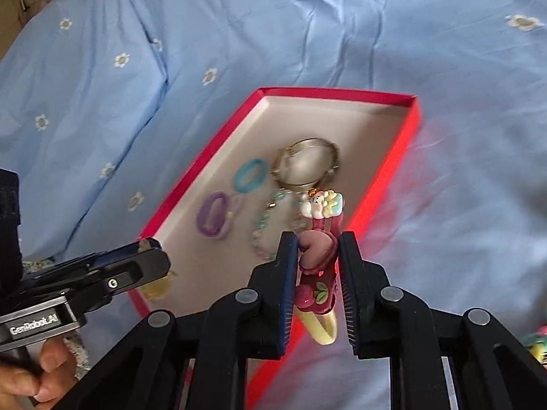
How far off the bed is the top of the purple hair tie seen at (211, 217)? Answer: Approx. 20 mm.
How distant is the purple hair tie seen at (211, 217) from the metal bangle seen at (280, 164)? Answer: Approx. 86 mm.
